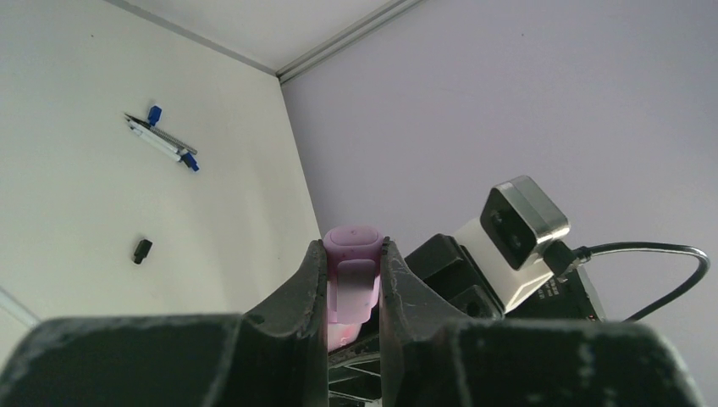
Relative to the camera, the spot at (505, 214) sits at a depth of 207 mm.
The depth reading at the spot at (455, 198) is 798 mm.
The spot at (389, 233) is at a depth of 869 mm.
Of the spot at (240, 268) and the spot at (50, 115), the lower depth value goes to the spot at (50, 115).
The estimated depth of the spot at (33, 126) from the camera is 432 mm.
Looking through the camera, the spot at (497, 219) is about 214 mm away.
